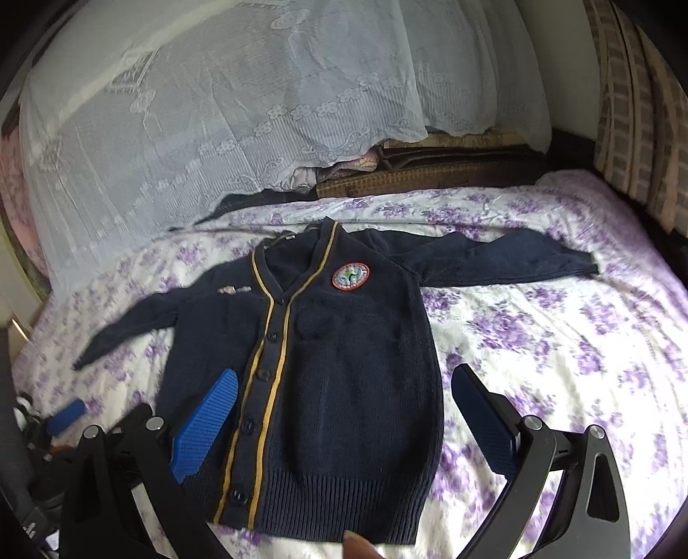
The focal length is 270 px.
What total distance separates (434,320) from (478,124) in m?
0.578

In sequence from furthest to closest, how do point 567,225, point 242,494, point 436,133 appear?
point 436,133 > point 567,225 > point 242,494

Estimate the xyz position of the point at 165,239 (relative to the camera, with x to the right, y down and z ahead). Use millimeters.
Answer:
(-420, -120, 505)

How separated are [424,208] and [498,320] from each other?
0.199 m

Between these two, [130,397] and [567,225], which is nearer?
[130,397]

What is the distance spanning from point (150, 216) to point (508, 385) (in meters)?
0.815

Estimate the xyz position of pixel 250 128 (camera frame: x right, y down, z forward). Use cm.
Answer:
(-21.3, -35.8, 47.8)

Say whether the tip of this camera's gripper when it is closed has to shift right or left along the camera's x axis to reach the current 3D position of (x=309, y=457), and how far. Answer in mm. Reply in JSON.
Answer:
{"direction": "left", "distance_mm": 24}

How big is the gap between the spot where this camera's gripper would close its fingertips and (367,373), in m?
0.064

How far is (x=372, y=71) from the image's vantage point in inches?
15.96

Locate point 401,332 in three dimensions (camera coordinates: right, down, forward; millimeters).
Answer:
(45, 34, 213)

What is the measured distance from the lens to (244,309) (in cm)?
24.9

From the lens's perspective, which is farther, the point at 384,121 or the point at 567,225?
the point at 384,121

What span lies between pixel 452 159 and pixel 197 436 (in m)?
0.679

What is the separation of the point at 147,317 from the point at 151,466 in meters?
0.329

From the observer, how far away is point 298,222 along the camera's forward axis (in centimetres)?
38.9

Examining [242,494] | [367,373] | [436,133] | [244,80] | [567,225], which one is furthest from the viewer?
[436,133]

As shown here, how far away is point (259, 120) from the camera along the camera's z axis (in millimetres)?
468

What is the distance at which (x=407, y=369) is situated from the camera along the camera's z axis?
7.37 inches

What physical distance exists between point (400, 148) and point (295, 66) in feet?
0.990

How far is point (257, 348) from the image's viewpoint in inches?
8.19

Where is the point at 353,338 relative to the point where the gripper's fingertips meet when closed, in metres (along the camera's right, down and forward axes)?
(0.004, 0.001, 0.083)

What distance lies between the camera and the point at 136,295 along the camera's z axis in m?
0.397

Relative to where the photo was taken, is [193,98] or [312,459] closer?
[312,459]

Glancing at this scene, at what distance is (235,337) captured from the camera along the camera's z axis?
0.229m

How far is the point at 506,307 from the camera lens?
23.1cm

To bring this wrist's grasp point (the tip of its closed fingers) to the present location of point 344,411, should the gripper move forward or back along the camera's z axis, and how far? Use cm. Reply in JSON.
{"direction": "forward", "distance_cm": 3.7}
